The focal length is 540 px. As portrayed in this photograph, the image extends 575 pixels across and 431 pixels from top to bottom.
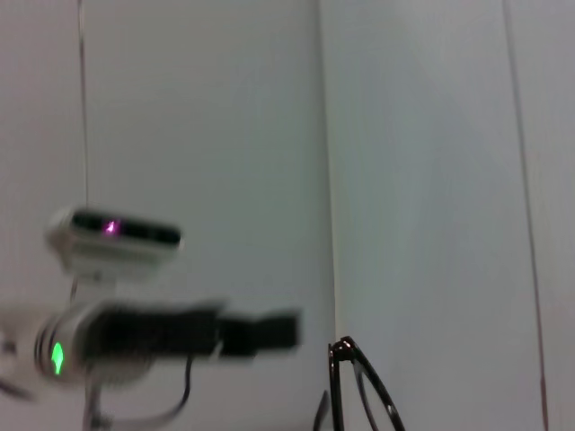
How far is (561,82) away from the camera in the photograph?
0.519m

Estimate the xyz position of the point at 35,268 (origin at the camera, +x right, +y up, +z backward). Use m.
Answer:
(-0.351, -0.071, -0.746)

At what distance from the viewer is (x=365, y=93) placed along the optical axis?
80.7 centimetres

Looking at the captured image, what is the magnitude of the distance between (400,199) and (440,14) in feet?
0.765

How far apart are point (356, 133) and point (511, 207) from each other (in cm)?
31.5

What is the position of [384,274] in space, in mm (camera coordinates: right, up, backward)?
(125, -79, -747)

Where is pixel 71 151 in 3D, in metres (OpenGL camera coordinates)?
(-0.308, 0.091, -0.761)

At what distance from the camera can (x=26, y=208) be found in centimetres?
74.1

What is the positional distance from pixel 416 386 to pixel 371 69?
1.449 feet

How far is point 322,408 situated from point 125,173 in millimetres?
469

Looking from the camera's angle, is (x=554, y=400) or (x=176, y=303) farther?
(x=176, y=303)

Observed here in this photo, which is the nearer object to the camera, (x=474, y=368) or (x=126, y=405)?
(x=474, y=368)

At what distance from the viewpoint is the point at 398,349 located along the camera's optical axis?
0.716 meters

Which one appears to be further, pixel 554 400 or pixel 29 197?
pixel 29 197

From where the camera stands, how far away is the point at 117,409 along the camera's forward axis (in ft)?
2.561

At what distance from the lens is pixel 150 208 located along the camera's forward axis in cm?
79.8

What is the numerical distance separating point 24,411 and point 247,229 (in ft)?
1.294

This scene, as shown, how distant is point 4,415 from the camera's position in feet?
2.406

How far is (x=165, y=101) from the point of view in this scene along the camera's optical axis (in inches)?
31.73

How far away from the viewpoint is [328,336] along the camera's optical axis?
34.84 inches
